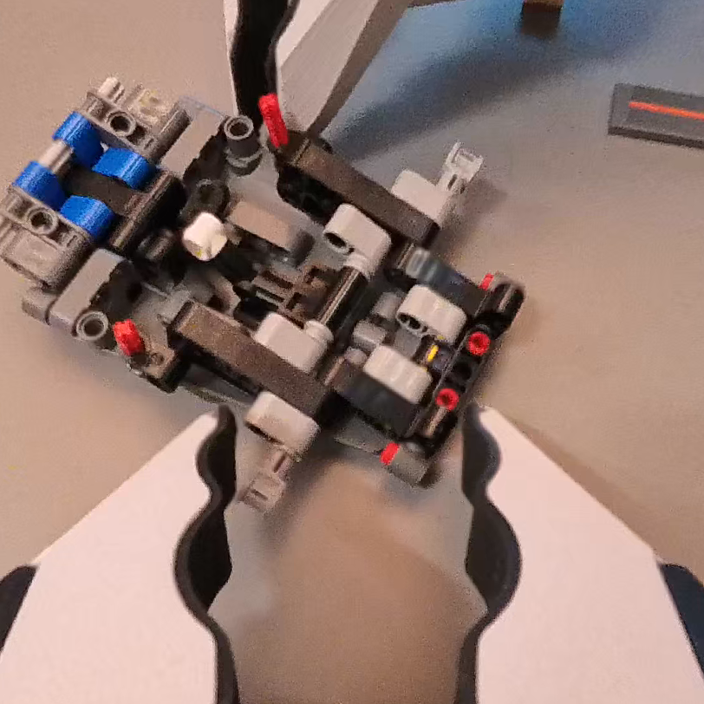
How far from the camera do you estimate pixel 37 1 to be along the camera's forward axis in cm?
24.2

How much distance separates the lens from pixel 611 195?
0.671 feet

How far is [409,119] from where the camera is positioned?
8.59 inches

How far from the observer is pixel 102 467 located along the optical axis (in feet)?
0.545

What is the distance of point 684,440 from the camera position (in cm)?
16.9

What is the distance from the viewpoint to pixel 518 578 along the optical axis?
8.5cm

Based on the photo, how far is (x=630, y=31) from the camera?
0.765 feet
